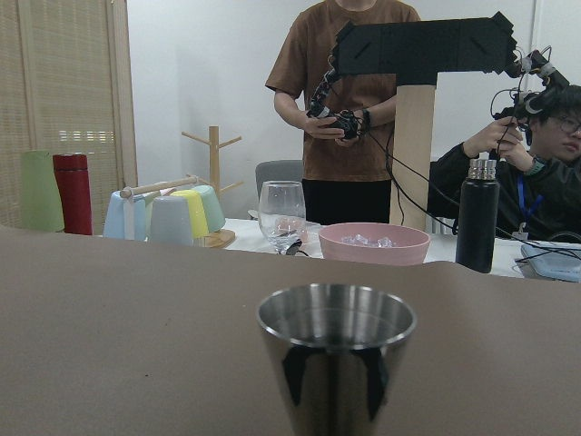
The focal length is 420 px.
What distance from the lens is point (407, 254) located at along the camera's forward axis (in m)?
0.680

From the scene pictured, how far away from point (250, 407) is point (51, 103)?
169.6 cm

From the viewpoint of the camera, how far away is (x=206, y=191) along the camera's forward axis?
0.846 meters

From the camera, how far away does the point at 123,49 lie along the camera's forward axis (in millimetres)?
1983

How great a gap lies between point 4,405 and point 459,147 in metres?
1.215

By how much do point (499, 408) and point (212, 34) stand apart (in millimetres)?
2704

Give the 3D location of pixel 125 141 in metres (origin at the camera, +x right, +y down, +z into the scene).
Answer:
(-0.785, -0.377, 2.007)

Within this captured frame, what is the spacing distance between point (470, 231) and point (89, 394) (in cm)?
75.6

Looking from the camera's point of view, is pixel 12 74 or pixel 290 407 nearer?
pixel 290 407

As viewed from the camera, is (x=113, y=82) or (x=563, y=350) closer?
(x=563, y=350)

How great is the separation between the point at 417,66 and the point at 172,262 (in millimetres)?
826

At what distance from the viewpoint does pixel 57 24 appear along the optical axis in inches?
62.99

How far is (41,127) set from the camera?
1.560m

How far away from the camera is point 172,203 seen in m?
0.718

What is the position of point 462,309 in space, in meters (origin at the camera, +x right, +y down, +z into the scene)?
(0.169, 0.087, 0.415)

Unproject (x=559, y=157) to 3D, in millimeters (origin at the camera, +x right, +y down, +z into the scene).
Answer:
(804, -188, 1260)

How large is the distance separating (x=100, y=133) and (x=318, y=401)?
6.358 ft

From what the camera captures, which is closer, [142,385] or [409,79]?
[142,385]

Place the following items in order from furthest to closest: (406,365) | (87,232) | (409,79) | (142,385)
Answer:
(409,79) → (87,232) → (406,365) → (142,385)

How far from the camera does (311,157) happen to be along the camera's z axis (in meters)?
1.523

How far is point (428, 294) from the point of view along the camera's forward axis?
452mm

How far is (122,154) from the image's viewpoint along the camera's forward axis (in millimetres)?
1955

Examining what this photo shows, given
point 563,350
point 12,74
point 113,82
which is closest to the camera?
point 563,350
